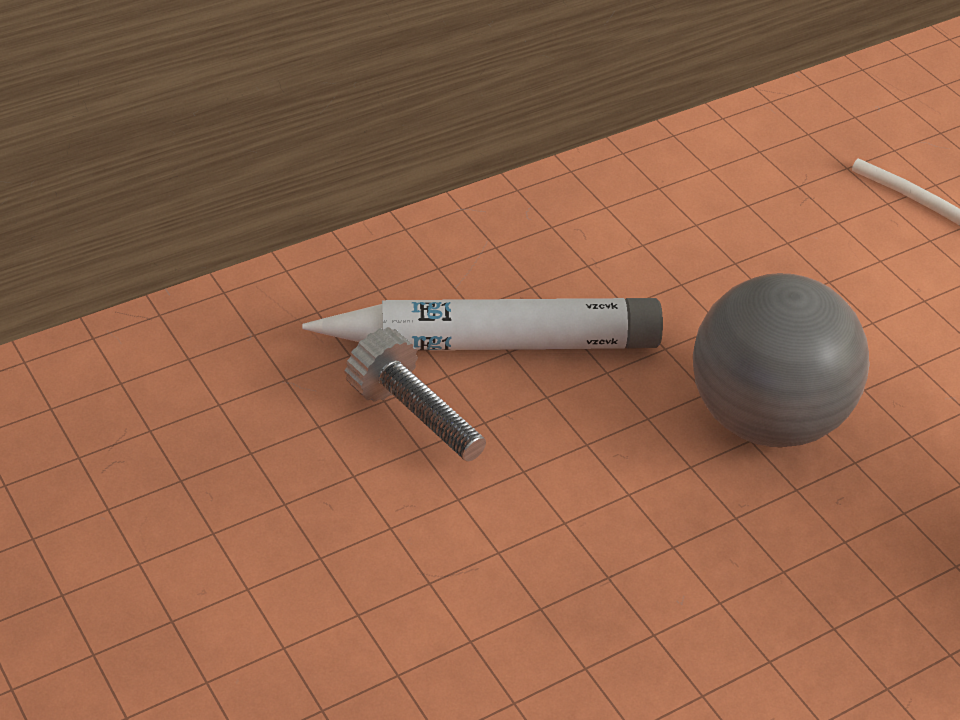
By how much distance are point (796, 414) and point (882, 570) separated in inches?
2.19

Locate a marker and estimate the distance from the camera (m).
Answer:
(506, 323), 0.583 m

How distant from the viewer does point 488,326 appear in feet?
1.910

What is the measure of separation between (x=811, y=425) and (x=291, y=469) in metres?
0.167

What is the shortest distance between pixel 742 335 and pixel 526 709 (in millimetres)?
136

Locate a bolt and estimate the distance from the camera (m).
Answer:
(394,376), 0.561 m

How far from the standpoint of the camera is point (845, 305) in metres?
0.545

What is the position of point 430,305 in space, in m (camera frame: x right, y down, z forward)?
(-0.017, -0.019, 0.584)

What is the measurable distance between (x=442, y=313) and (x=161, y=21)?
1.328m

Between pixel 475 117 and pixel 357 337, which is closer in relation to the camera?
pixel 357 337

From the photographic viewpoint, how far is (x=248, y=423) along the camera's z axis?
565mm

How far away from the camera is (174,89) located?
5.701 feet

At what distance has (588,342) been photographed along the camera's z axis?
1.929 ft

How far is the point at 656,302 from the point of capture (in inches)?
23.23

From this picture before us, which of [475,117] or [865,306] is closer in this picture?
[865,306]

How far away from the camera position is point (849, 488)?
1.827ft

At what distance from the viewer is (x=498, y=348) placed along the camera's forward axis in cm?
58.8

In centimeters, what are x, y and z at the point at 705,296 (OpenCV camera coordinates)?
(8.2, -2.3, 61.9)

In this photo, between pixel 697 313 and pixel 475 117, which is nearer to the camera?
pixel 697 313
